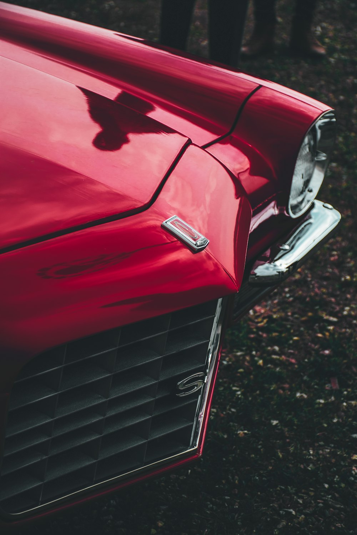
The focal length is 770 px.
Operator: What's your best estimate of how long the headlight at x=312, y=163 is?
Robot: Roughly 0.20 metres
